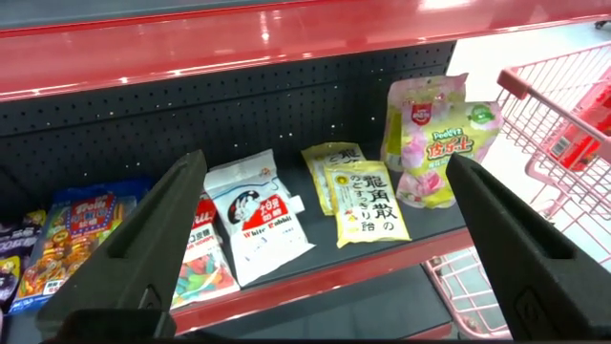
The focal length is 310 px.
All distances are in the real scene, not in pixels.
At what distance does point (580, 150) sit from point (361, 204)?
0.370 metres

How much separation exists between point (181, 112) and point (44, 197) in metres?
0.314

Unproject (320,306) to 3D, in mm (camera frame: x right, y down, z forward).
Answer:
(41, 347, 851)

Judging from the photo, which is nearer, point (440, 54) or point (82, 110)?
point (82, 110)

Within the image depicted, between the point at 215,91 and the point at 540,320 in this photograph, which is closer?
the point at 540,320

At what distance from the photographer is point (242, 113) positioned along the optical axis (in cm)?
60.5

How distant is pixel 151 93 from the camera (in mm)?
532

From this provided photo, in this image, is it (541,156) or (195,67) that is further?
(541,156)

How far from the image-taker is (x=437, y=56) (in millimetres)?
660

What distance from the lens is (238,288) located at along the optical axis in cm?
49.6

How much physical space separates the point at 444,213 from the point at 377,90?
28.7 cm

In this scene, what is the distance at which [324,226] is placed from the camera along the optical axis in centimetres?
57.4

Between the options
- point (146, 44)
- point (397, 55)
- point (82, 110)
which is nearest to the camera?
point (146, 44)

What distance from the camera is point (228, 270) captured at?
50.2 cm

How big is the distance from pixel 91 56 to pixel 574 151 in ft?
2.211

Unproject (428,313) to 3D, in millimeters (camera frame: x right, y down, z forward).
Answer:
(334, 367, 848)

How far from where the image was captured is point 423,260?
0.579m

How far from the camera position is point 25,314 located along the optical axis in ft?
1.510

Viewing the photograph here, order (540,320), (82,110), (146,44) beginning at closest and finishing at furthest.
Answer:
(540,320) < (146,44) < (82,110)

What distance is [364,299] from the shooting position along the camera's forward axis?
86.6 centimetres

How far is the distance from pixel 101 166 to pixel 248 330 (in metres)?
0.527

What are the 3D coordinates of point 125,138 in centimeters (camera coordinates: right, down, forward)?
(-32.7, -7.4, 56.7)

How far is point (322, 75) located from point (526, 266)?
56.7 centimetres
